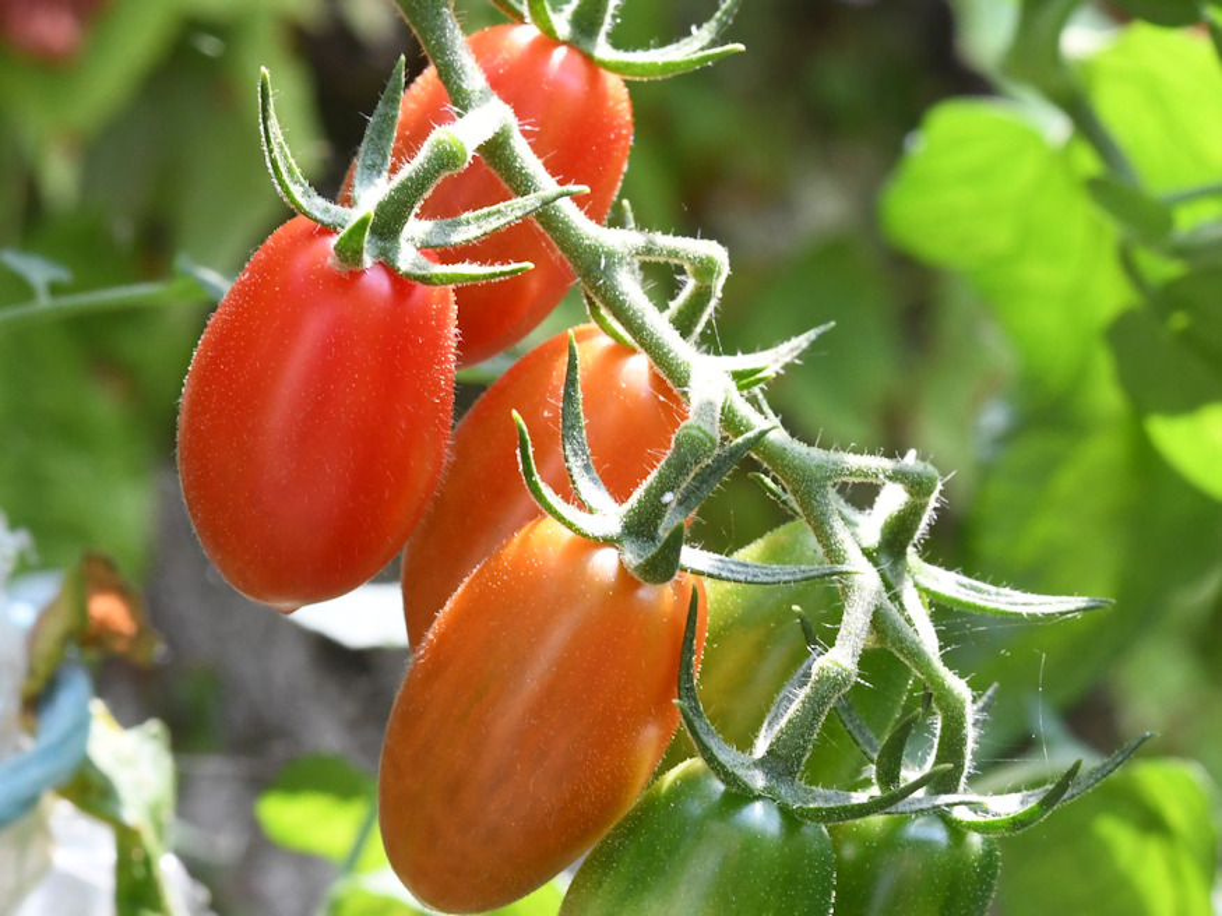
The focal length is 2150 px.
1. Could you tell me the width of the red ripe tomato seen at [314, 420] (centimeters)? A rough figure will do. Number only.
3
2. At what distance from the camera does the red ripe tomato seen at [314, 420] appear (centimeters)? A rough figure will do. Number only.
21
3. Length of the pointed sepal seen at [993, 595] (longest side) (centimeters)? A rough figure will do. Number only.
2
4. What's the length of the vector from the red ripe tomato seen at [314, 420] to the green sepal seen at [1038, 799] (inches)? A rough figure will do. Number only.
3
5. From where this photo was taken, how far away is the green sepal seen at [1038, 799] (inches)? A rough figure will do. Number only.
8
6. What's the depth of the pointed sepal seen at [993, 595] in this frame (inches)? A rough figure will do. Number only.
9
